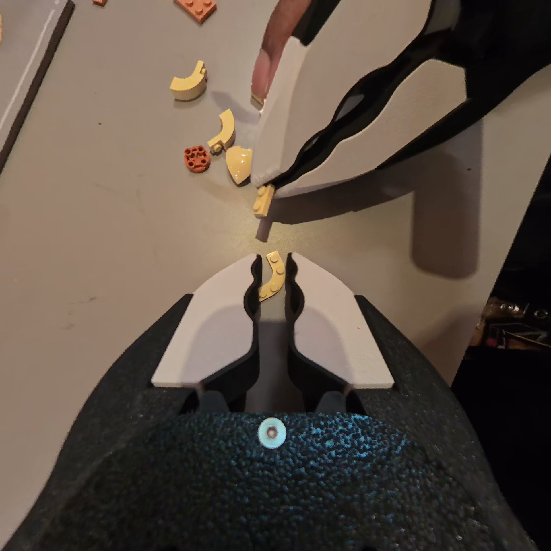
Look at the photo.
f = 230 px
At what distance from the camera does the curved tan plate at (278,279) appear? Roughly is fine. 14 centimeters
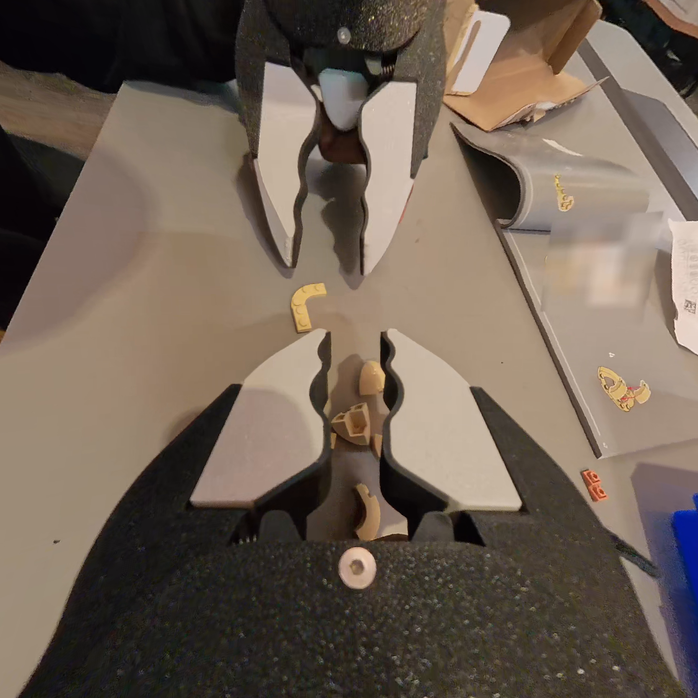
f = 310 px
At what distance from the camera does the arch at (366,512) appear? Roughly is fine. 14 centimeters
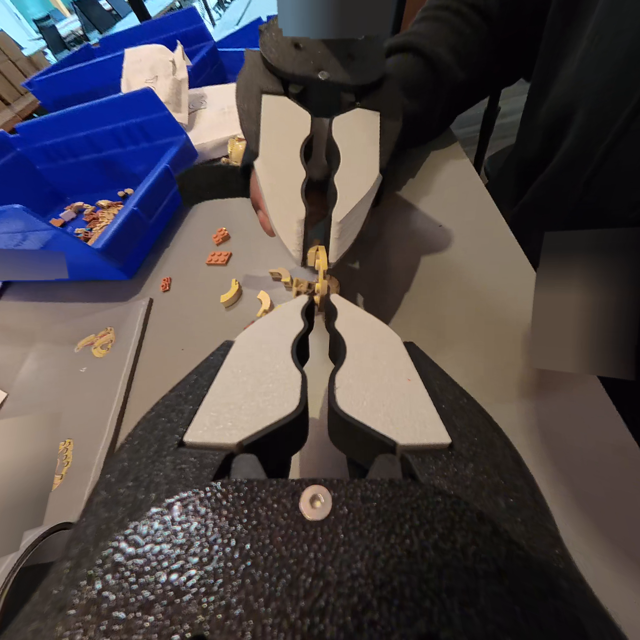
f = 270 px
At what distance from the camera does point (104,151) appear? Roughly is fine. 37 centimeters
